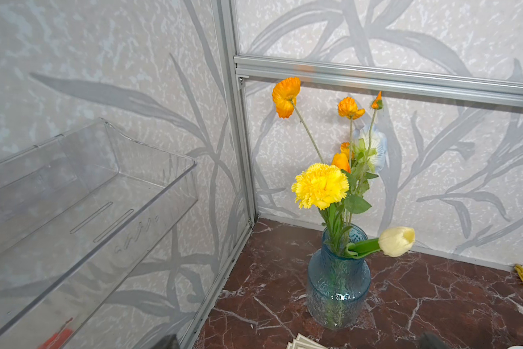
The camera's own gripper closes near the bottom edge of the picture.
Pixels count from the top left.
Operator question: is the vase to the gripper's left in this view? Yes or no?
no
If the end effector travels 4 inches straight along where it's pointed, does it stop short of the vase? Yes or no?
yes
